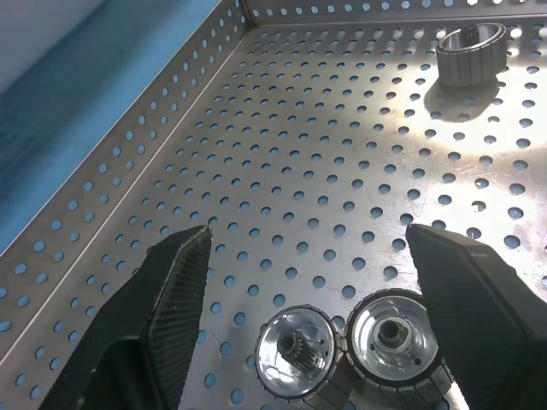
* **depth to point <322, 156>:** 8 in
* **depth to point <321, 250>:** 7 in
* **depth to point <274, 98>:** 9 in
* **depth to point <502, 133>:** 7 in
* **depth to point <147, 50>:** 13 in
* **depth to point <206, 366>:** 6 in
